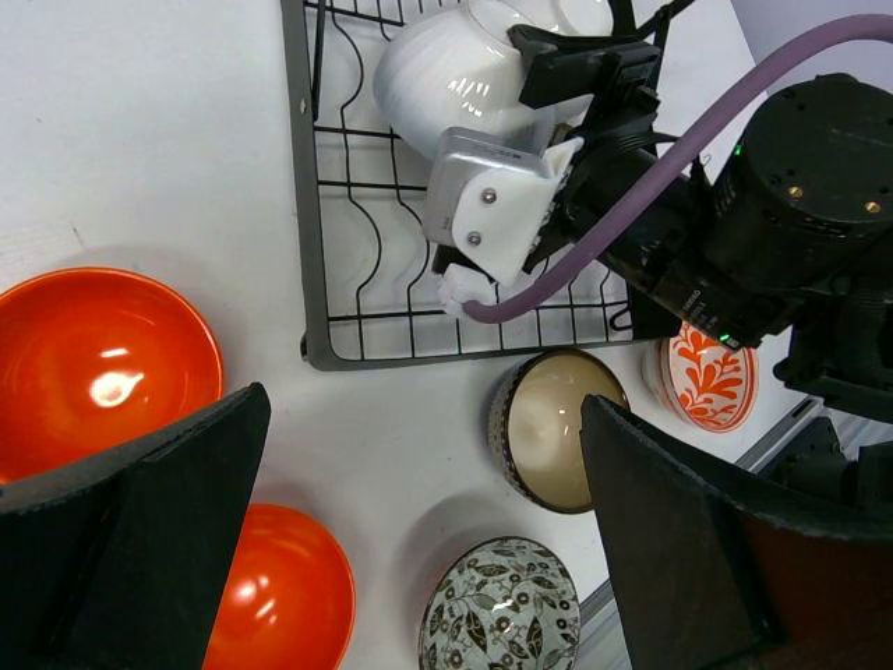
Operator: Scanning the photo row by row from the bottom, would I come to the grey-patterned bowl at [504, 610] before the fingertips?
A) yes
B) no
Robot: A
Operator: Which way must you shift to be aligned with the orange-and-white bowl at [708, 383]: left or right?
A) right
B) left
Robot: A
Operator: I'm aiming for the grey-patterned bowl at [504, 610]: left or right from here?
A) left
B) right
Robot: B
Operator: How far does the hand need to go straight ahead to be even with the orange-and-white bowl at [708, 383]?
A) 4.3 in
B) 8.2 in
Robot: B
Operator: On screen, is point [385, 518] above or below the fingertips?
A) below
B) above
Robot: A
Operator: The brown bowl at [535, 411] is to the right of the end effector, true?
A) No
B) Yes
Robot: B
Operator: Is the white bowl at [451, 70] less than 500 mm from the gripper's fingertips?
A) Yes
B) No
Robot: A
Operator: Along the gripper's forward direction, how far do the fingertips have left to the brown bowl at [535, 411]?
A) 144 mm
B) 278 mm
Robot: A
